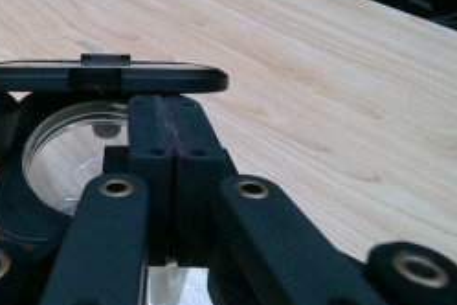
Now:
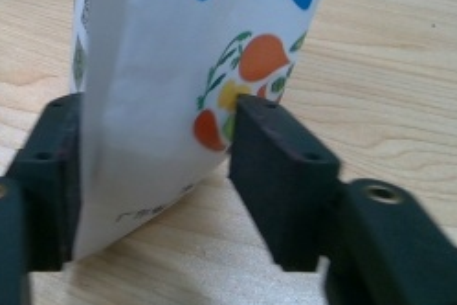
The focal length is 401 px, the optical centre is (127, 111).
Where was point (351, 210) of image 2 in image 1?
on the gripper
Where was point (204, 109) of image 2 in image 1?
out of view
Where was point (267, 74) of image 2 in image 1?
out of view
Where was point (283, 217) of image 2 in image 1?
on the gripper
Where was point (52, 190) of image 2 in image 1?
on the gripper
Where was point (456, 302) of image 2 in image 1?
on the gripper
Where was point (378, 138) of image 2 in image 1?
out of view
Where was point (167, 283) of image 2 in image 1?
out of view
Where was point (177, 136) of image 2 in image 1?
out of view
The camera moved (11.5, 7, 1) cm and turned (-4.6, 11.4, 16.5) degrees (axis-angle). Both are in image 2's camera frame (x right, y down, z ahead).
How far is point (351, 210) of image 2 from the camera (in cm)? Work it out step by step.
In image 1: it moves with the camera, so can't triangulate
Depth ≈ 6.3 cm
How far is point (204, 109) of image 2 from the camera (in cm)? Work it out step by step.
In image 1: out of view, so can't triangulate
Depth ≈ 9.1 cm
